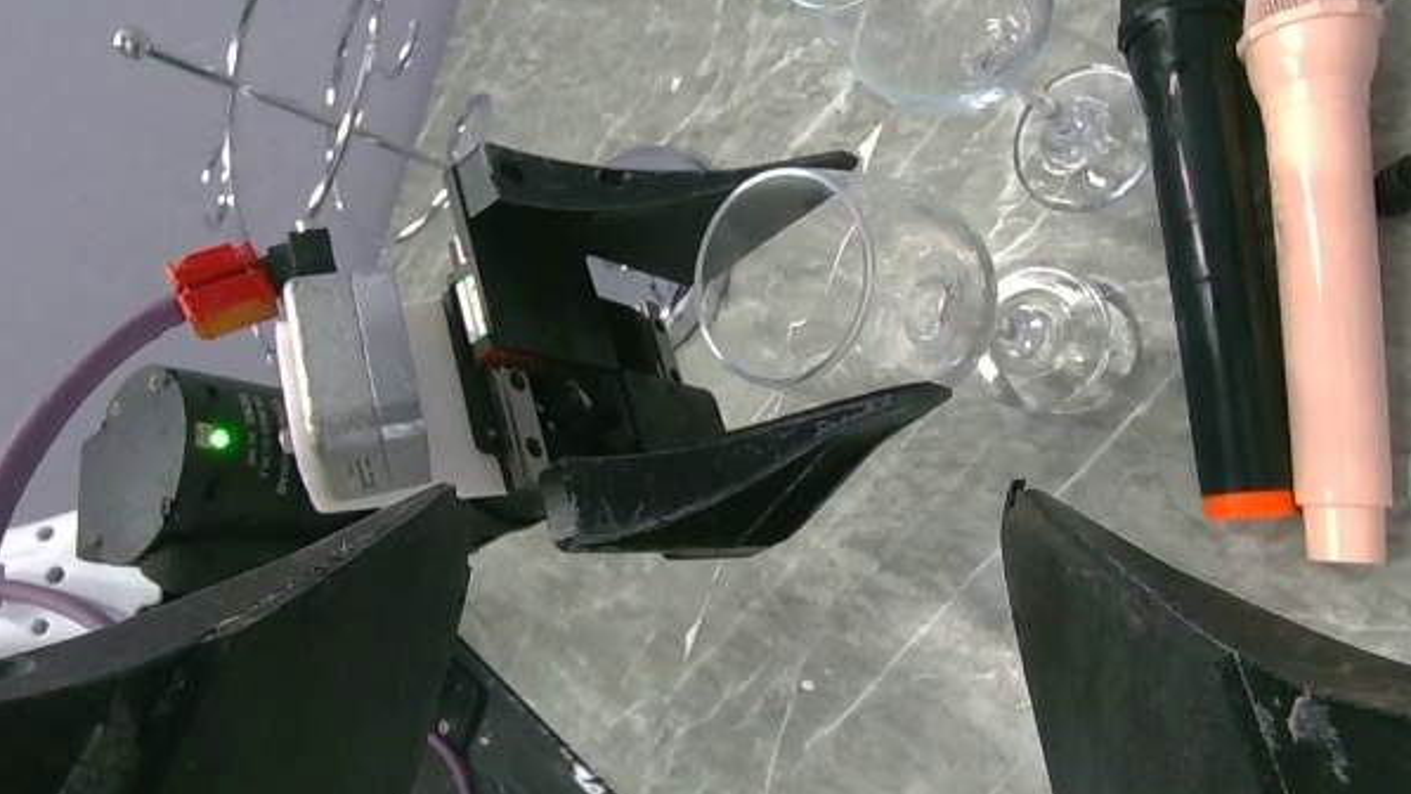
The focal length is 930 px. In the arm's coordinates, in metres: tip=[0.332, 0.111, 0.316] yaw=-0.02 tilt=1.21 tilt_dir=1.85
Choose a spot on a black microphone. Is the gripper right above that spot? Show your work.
Black microphone: at (1182, 5)
Spot straight below the gripper: (1223, 567)
Offset right in the picture: about 0.022 m, after correcting for the viewing angle (in raw pixels, the point is left of the landing spot)
Offset up in the picture: about 0.220 m
Picture right, in the arm's axes = (cos(yaw), sin(yaw)) = (cos(-0.02), sin(-0.02)) = (1.000, -0.020)
Picture up, in the arm's axes = (-sin(yaw), cos(yaw)) = (0.020, 1.000)
Move = offset right * picture right + offset up * picture up = 0.022 * (1.000, -0.020) + 0.220 * (0.020, 1.000) = (0.026, 0.220) m
Target = tip + move = (0.332, 0.111) + (0.026, 0.220) = (0.358, 0.331) m
Length of the move = sqrt(0.026^2 + 0.220^2) = 0.222 m
Lined up (within 0.02 m)? 0.222 >= 0.02, so no
